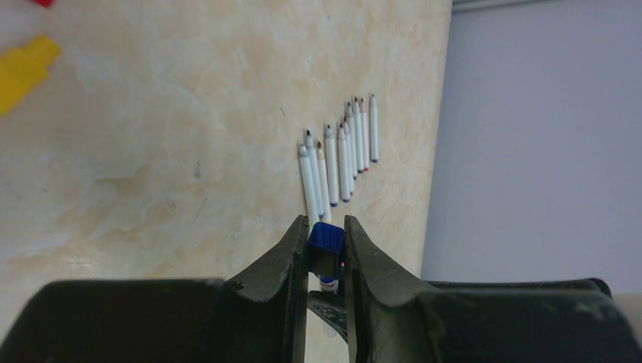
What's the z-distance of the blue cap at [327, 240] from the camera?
4.9 inches.
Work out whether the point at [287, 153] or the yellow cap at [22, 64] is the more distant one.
The point at [287, 153].
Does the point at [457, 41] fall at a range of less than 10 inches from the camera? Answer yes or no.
No.
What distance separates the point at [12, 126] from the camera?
5.0 inches.
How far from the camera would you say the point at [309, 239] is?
5.0 inches.
